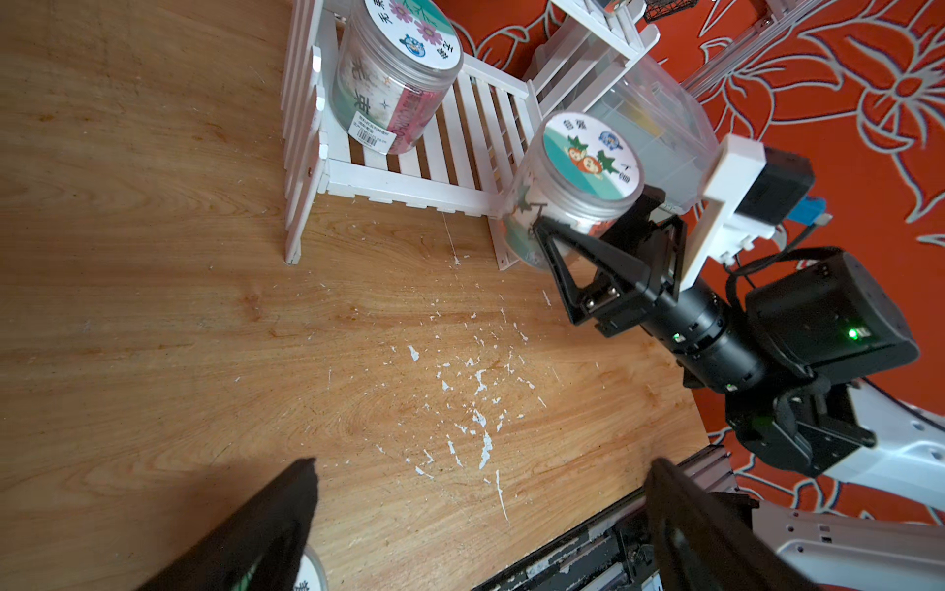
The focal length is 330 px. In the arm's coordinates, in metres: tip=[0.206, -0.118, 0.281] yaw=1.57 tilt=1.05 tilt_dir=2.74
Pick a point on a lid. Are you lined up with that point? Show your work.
Lid: pixel (592, 156)
Going straight down, the gripper lands at: (307, 464)
Error right in the picture ≈ 0.120 m
Error up in the picture ≈ 0.200 m
Picture right, in the arm's axes = (cos(yaw), sin(yaw)) = (cos(1.57), sin(1.57)) = (0.001, 1.000)
Picture up, in the arm's axes = (-sin(yaw), cos(yaw)) = (-1.000, 0.001)
Move = error right * picture right + error up * picture up = 0.120 * (0.001, 1.000) + 0.200 * (-1.000, 0.001) = (-0.200, 0.120) m
Target = tip + move = (0.206, -0.118) + (-0.200, 0.120) = (0.006, 0.002) m
Distance to move = sqrt((-0.200)^2 + 0.120^2) = 0.233 m
Lined up (within 0.02 m)? 0.233 >= 0.02, so no
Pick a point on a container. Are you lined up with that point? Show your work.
Container: pixel (401, 50)
Going straight down, the gripper lands at: (307, 464)
Error right in the picture ≈ -0.026 m (measured in the arm's xy plane; from this camera angle, the point appears right of the landing spot)
Error up in the picture ≈ 0.235 m
Picture right, in the arm's axes = (cos(yaw), sin(yaw)) = (cos(1.57), sin(1.57)) = (0.001, 1.000)
Picture up, in the arm's axes = (-sin(yaw), cos(yaw)) = (-1.000, 0.001)
Move = error right * picture right + error up * picture up = -0.026 * (0.001, 1.000) + 0.235 * (-1.000, 0.001) = (-0.235, -0.026) m
Target = tip + move = (0.206, -0.118) + (-0.235, -0.026) = (-0.029, -0.144) m
Distance to move = sqrt((-0.235)^2 + (-0.026)^2) = 0.236 m
Lined up (within 0.02 m)? 0.236 >= 0.02, so no
